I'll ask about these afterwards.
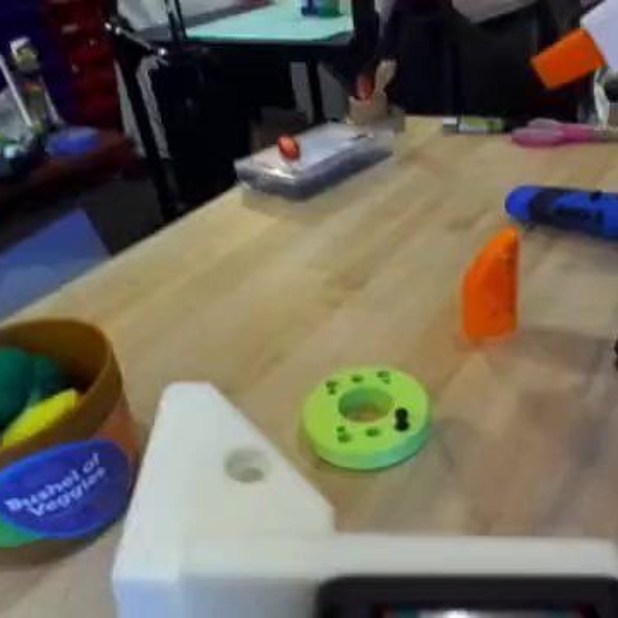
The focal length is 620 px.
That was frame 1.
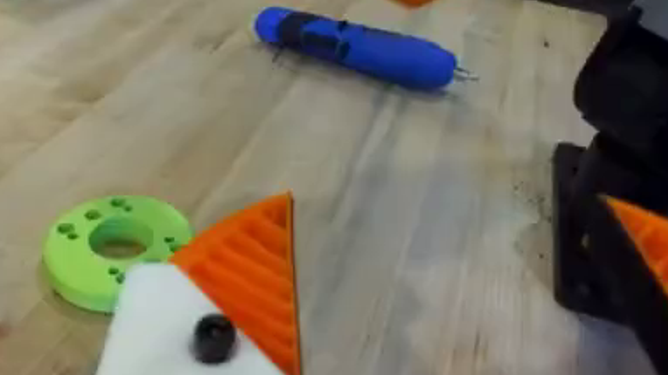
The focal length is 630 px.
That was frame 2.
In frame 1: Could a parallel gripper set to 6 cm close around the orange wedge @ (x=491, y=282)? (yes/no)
yes
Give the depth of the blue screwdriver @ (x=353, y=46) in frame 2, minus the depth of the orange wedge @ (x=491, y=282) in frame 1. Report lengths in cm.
13.1 cm
